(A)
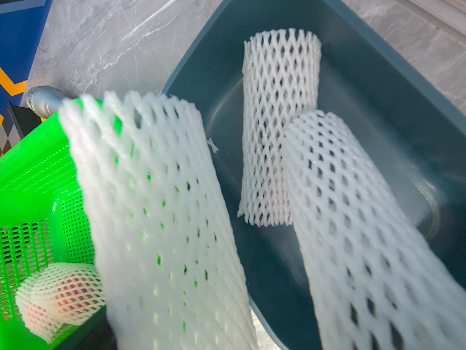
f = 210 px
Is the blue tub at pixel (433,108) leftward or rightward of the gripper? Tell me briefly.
My answer: right.
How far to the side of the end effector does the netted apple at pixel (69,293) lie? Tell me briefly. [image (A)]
224 millimetres left, approximately.
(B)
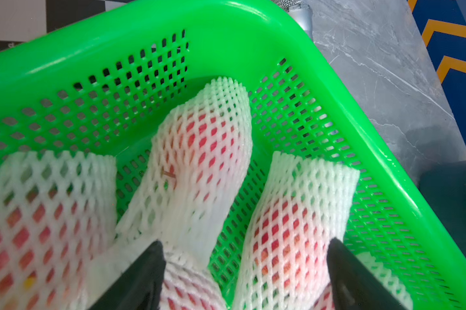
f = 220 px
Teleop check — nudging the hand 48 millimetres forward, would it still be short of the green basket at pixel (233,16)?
Yes.
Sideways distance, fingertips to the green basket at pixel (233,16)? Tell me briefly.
Probably 10 millimetres left.
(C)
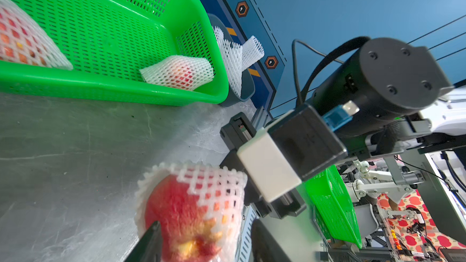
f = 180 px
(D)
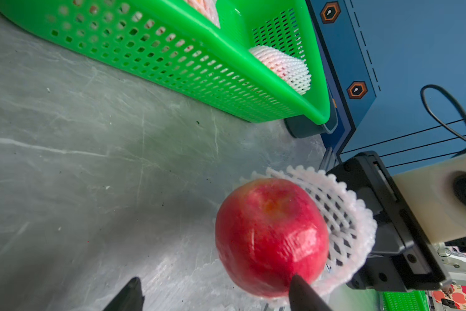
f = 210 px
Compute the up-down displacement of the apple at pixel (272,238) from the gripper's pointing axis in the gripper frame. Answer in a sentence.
That's 18 millimetres up, gripper frame.
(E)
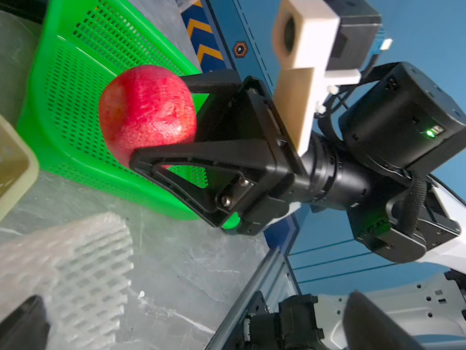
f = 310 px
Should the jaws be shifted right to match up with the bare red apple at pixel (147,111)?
No.
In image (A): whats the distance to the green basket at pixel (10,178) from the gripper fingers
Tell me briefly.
Roughly 371 millimetres.
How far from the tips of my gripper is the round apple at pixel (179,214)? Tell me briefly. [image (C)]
Looks like 18 millimetres.
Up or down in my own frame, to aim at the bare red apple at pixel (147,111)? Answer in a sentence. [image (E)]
Move up in the image.
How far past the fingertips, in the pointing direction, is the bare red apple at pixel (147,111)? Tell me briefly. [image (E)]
96 millimetres from the fingertips.
